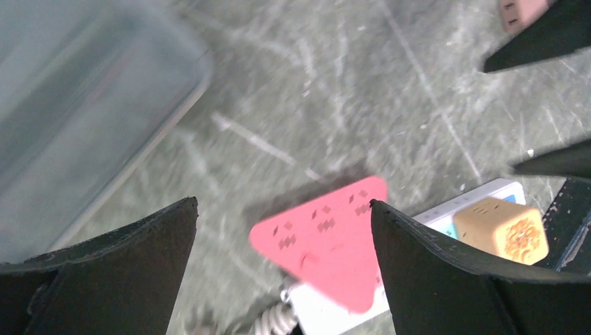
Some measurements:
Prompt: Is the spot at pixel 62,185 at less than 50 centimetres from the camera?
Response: yes

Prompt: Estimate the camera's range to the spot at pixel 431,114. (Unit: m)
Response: It's 0.351 metres away.

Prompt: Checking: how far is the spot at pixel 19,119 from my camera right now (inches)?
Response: Its depth is about 10.7 inches.

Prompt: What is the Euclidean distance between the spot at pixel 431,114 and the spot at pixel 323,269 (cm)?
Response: It's about 21.7 centimetres.

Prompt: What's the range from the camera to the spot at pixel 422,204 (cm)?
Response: It's about 36.5 centimetres away.

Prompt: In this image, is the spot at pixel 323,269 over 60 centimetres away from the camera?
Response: no

